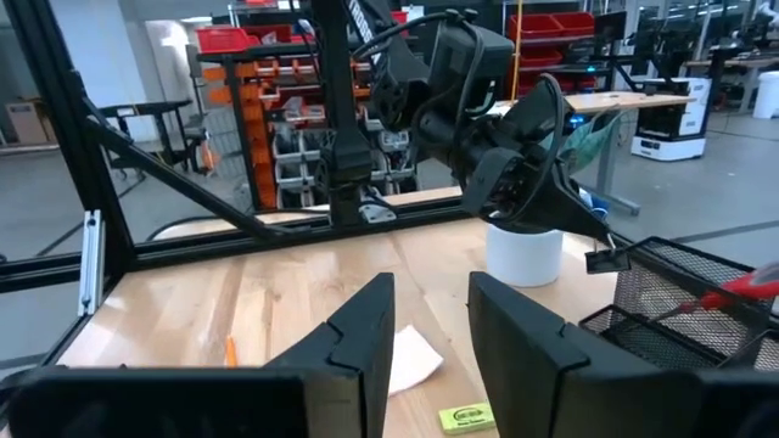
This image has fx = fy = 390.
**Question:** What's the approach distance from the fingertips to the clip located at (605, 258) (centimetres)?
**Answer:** About 23.5 cm

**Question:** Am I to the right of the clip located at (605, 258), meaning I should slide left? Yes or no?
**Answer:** No

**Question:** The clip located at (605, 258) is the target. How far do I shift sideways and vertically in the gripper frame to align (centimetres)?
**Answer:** Right 18.9 cm; down 10.6 cm

